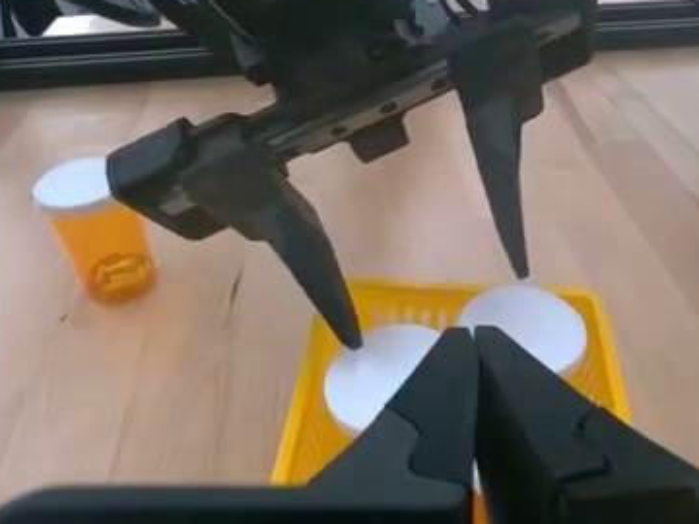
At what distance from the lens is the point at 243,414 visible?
0.28 meters

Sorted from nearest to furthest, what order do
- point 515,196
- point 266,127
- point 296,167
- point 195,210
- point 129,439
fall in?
point 515,196 → point 266,127 → point 195,210 → point 129,439 → point 296,167

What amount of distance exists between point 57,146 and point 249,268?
22.0 cm

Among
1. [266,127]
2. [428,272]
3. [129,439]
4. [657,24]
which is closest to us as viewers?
[266,127]

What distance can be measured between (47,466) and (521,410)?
254 mm

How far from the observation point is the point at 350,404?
0.20 meters

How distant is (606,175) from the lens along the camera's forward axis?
412 mm

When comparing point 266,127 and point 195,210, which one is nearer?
point 266,127

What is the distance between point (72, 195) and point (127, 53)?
1.022ft

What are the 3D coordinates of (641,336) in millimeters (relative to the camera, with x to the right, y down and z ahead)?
(145, 37, 299)

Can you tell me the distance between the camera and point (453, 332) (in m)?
0.10

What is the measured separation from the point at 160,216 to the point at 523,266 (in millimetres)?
138

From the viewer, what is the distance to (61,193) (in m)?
0.31

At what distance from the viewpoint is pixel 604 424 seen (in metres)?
0.07

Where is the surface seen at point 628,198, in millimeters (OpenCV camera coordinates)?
(180, -41, 390)

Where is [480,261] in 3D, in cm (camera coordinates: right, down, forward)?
(7.5, 0.0, 35.3)

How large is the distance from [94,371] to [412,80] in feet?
0.67

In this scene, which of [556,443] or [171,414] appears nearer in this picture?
[556,443]

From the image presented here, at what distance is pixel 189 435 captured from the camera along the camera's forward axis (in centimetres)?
27.8

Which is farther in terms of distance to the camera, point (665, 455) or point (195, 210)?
point (195, 210)

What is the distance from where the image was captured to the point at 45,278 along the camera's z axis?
36.7cm

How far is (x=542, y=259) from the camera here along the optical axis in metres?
0.35

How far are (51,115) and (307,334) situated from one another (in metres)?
0.34
